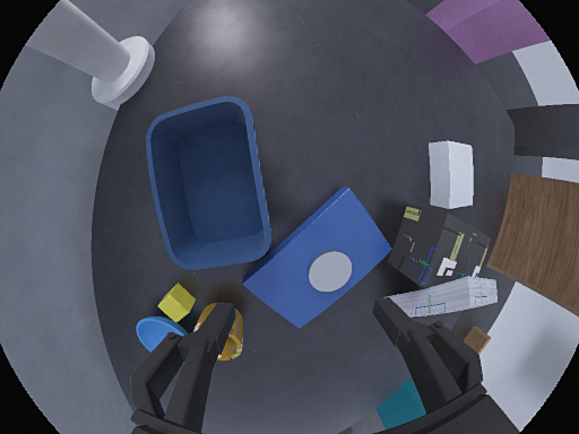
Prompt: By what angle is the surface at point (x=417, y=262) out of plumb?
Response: Roughly 0 degrees.

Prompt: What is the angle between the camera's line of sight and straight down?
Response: Roughly 13 degrees.

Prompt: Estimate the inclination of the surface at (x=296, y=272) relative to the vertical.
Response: Roughly 90 degrees.

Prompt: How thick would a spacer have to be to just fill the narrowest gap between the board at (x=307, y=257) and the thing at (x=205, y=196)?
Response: Roughly 0.019 m.

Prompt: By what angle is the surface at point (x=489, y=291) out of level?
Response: Roughly 38 degrees.

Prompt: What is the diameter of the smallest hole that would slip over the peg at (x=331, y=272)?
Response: Roughly 0.043 m.

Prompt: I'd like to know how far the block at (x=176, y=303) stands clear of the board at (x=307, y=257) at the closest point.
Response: Roughly 0.066 m.

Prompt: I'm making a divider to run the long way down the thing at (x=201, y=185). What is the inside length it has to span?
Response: Roughly 0.107 m.

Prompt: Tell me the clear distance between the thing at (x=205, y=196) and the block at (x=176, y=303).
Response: Roughly 0.058 m.

